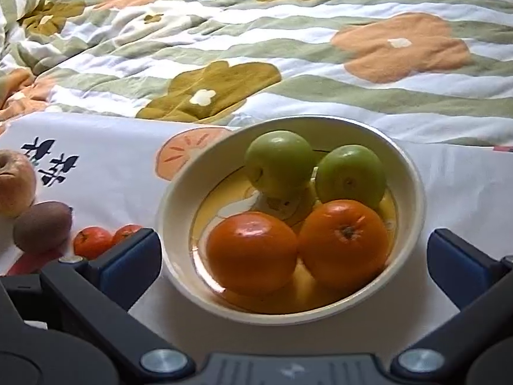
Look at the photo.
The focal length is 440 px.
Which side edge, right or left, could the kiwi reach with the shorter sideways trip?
left
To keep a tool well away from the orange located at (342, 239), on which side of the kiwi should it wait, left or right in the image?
left
